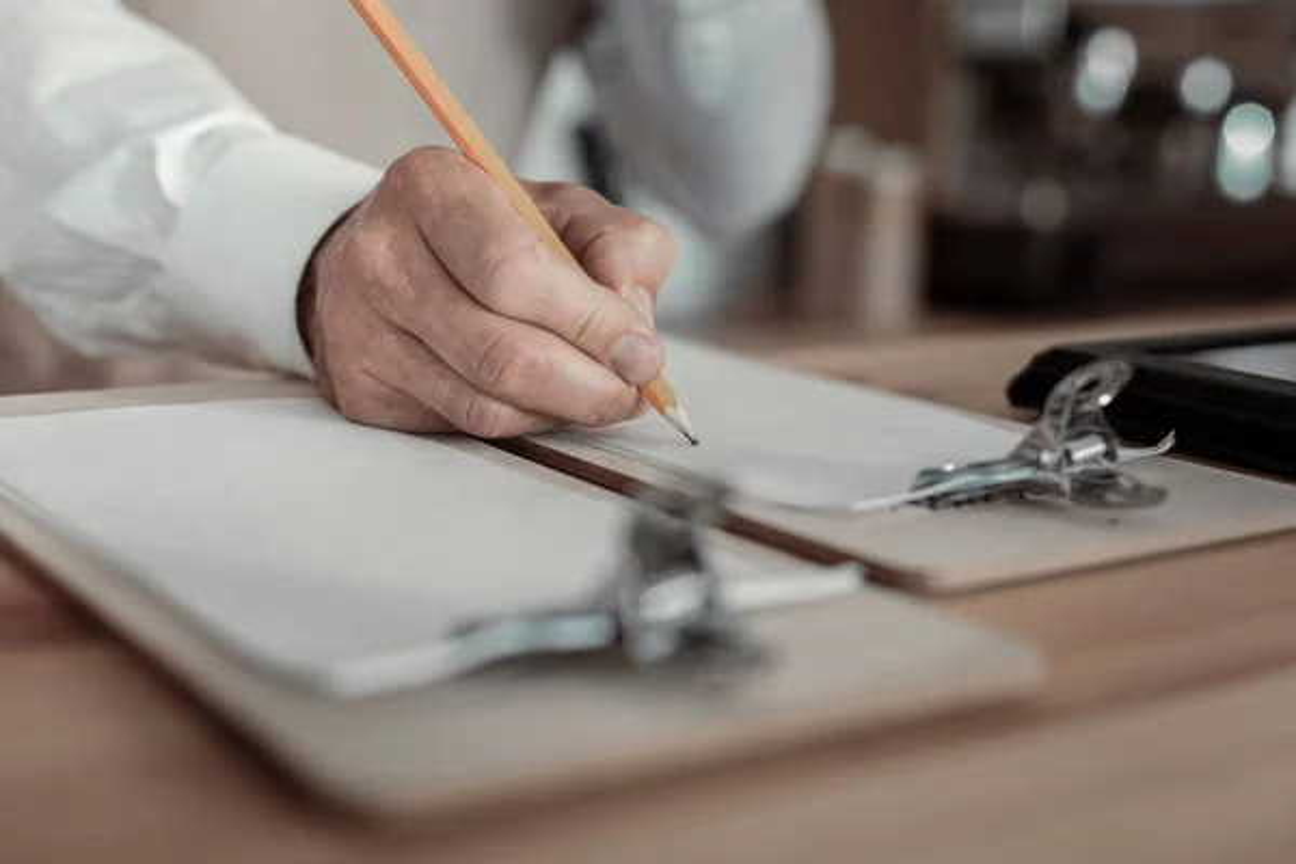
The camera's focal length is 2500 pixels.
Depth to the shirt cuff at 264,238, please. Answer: approx. 84.0 centimetres
